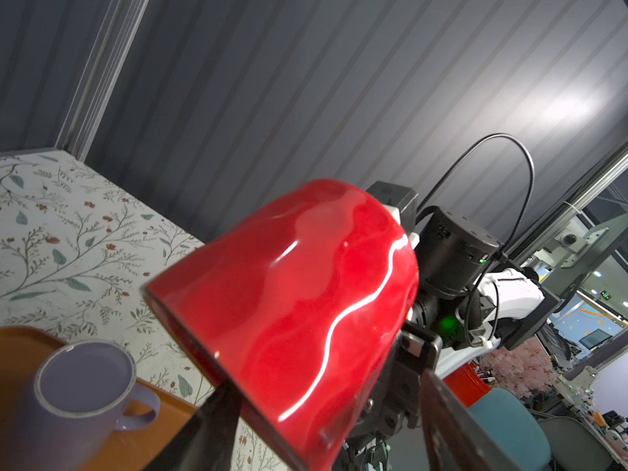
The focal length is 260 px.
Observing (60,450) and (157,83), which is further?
(157,83)

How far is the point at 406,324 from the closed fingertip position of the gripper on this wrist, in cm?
10.2

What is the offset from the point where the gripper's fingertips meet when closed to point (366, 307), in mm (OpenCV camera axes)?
(12, -28, -7)

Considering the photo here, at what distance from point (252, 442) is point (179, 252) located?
0.38 meters

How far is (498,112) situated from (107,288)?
824mm

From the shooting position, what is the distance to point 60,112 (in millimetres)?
576

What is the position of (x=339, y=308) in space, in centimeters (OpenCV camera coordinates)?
(0.8, 2.1, 8.2)

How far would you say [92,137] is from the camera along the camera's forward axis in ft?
2.10

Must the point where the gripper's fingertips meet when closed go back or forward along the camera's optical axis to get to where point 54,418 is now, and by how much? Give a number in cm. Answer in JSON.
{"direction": "forward", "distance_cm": 13.4}

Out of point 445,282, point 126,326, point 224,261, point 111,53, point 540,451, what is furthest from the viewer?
point 540,451

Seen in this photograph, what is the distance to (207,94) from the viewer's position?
1.939 feet

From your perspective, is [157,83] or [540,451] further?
[540,451]

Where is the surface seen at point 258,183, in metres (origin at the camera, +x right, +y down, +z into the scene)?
(-0.134, -0.119, 0.654)

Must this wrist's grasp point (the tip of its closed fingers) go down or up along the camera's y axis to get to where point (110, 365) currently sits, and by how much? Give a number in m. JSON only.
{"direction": "down", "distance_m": 0.071}

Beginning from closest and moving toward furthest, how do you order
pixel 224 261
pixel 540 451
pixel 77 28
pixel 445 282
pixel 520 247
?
pixel 224 261 < pixel 445 282 < pixel 77 28 < pixel 520 247 < pixel 540 451

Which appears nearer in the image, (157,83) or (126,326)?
(126,326)

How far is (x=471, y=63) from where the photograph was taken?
21.26 inches

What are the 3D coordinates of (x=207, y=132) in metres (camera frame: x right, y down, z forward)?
(-0.239, -0.218, 0.619)

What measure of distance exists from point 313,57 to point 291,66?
49 millimetres

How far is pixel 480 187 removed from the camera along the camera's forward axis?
2.078 ft

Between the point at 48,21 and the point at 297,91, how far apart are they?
412 millimetres

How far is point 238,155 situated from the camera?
63.3 cm

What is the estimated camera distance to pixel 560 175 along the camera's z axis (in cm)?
61.5

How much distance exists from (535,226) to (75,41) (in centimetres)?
107.4

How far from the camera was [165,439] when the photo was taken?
33.4 centimetres

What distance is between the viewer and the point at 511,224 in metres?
0.66

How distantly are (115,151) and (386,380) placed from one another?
0.75 meters
